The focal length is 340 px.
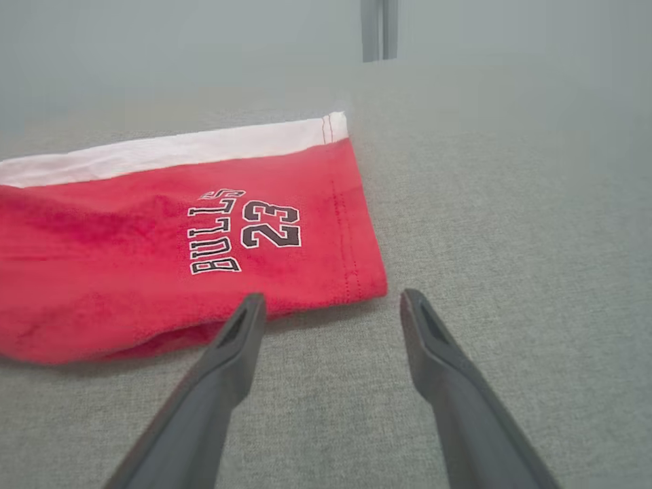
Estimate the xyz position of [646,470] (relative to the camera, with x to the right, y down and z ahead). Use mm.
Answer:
(107, 75, 100)

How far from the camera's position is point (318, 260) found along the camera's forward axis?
16.3 cm

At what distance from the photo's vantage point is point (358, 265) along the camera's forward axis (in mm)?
157

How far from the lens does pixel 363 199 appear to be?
0.622ft

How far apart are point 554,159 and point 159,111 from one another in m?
0.38

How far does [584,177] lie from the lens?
201 mm

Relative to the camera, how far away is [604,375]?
0.12 m

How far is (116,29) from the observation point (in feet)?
2.02

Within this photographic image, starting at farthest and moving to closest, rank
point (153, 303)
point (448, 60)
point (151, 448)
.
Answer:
point (448, 60), point (153, 303), point (151, 448)

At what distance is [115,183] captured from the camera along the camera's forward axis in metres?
0.21

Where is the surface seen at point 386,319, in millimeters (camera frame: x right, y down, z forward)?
(27, 34, 150)

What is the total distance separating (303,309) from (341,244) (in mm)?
39

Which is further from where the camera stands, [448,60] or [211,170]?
[448,60]

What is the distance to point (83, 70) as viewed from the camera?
0.65 metres

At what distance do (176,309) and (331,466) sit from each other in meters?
0.09

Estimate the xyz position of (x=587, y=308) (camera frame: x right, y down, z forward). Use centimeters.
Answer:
(11.4, 2.7, 14.1)

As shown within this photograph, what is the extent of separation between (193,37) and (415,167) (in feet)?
1.97

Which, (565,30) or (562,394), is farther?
(565,30)

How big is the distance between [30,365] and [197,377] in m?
0.15

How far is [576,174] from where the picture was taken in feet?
0.67

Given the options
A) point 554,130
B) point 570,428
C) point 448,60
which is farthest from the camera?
point 448,60

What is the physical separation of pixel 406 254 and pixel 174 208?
13.2cm

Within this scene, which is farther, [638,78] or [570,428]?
[638,78]
